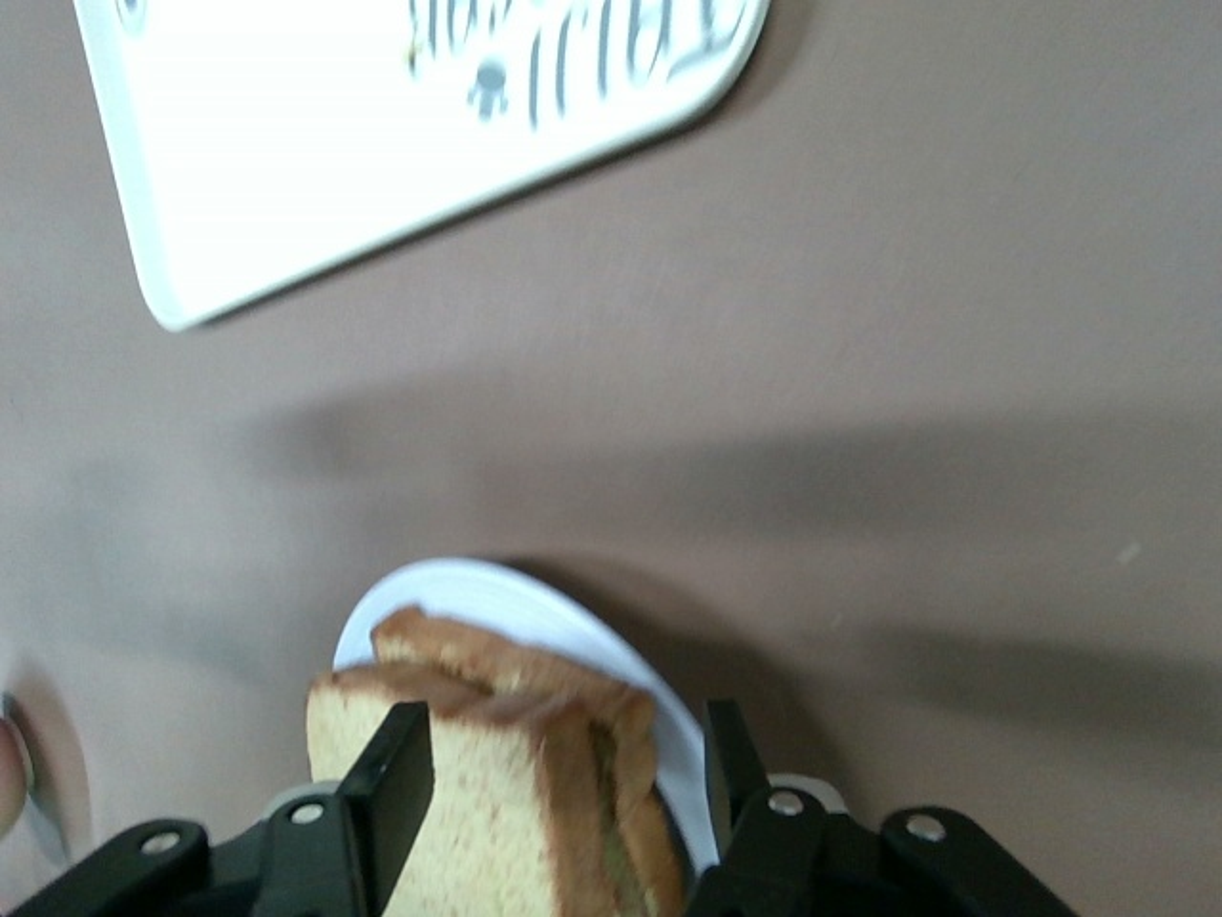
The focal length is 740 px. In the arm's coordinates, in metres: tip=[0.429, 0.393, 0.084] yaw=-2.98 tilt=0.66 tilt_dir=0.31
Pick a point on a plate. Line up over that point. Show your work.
Plate: pixel (485, 593)
Going straight down, the gripper lands at: (745, 606)
Gap right in the picture ≈ -0.078 m
Gap up in the picture ≈ -0.001 m
Picture right, in the arm's axes = (cos(yaw), sin(yaw)) = (cos(-2.98), sin(-2.98)) = (-0.987, -0.161)
Picture up, in the arm's axes = (-sin(yaw), cos(yaw)) = (0.161, -0.987)
Move = gap right · picture right + gap up · picture up = -0.078 · (-0.987, -0.161) + (-0.001) · (0.161, -0.987) = (0.077, 0.014) m
New position = tip + move = (0.429, 0.393) + (0.077, 0.014) = (0.506, 0.407) m
Distance to move = √(0.077² + 0.014²) = 0.078 m
Lined up already (within 0.02 m)? 0.078 ≥ 0.02, so no
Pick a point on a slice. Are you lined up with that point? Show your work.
Slice: pixel (510, 841)
Going straight down, the gripper lands at: (745, 606)
Gap right in the picture ≈ -0.039 m
Gap up in the picture ≈ -0.059 m
Picture right, in the arm's axes = (cos(yaw), sin(yaw)) = (cos(-2.98), sin(-2.98)) = (-0.987, -0.161)
Picture up, in the arm's axes = (-sin(yaw), cos(yaw)) = (0.161, -0.987)
Move = gap right · picture right + gap up · picture up = -0.039 · (-0.987, -0.161) + (-0.059) · (0.161, -0.987) = (0.029, 0.065) m
New position = tip + move = (0.429, 0.393) + (0.029, 0.065) = (0.458, 0.458) m
Distance to move = √(0.029² + 0.065²) = 0.071 m
Lined up (within 0.02 m)? 0.071 ≥ 0.02, so no
